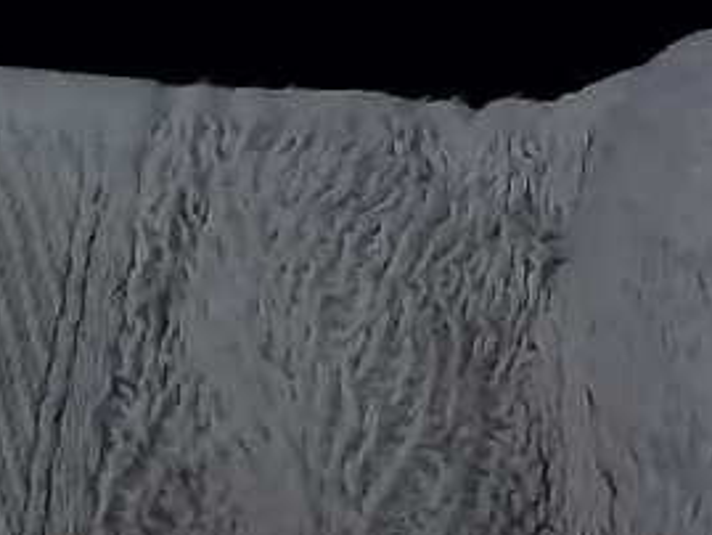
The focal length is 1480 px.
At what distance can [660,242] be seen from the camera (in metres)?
0.13

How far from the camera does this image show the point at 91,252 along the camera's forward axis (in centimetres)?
14.3

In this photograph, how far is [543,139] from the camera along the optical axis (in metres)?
0.14

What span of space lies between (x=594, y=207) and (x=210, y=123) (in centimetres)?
4.0

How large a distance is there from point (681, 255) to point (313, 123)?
0.04 m

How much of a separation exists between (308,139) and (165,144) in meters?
0.01

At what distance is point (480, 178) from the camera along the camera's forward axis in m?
0.14

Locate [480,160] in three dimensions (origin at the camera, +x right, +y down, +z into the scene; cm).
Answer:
(1.2, -1.0, 14.0)

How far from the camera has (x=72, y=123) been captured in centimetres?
14.7

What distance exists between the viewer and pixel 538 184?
136mm

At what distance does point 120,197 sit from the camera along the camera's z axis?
144mm

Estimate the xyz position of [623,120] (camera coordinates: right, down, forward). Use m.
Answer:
(0.024, -0.014, 0.133)

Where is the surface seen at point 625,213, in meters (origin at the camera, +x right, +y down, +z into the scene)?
(0.024, -0.005, 0.130)

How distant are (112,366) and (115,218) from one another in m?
0.01

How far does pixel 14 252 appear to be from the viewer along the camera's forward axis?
0.474ft

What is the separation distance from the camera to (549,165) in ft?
0.45
